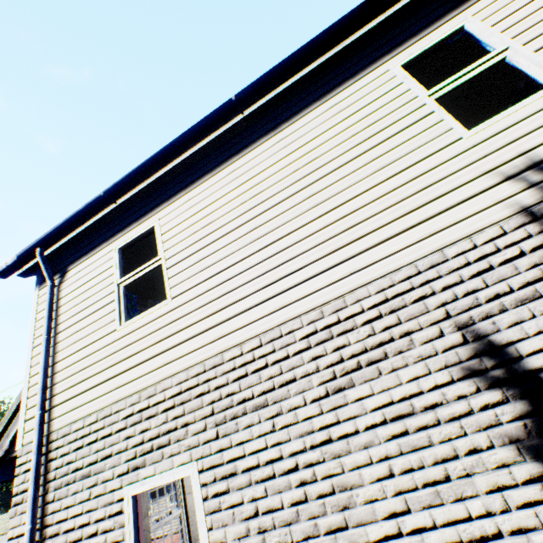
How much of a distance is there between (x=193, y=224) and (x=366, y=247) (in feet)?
8.36

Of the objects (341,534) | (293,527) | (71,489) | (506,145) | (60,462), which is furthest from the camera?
(60,462)

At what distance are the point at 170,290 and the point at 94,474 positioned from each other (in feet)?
7.88

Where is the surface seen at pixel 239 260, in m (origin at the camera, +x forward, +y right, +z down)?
(3.54, -0.41, -0.15)

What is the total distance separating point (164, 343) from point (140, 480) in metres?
1.51

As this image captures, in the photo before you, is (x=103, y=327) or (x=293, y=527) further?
(x=103, y=327)

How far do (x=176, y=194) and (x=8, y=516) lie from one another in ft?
211

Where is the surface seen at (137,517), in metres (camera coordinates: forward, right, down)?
(3.03, -1.49, 2.75)

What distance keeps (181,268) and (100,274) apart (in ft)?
5.92

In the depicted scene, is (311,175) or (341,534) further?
(311,175)

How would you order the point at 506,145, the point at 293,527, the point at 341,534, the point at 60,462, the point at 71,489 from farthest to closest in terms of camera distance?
the point at 60,462 > the point at 71,489 > the point at 506,145 > the point at 293,527 > the point at 341,534

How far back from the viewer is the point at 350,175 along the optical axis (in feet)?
10.8

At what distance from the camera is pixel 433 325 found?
241cm

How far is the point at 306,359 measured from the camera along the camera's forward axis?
2.76 metres

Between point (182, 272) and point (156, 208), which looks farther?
point (156, 208)

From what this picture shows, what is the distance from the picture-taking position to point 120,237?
478 centimetres

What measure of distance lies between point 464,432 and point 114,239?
17.7 ft

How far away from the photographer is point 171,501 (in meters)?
13.2

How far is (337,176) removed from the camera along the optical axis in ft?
11.0

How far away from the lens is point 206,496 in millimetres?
2711

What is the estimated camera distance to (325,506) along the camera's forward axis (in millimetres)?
2291

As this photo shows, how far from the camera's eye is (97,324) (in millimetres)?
4254

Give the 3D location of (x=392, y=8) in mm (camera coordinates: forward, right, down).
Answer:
(3721, 1657, -3610)
